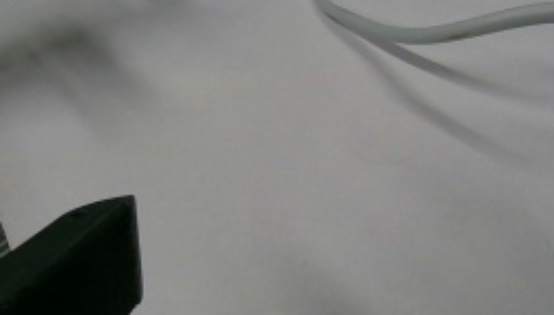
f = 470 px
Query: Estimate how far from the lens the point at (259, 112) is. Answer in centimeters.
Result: 24.8 cm
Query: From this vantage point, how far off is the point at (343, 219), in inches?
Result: 7.4 in
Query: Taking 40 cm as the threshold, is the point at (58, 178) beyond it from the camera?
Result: No
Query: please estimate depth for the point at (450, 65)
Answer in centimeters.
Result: 22.1 cm
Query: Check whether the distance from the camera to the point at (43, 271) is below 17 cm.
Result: Yes
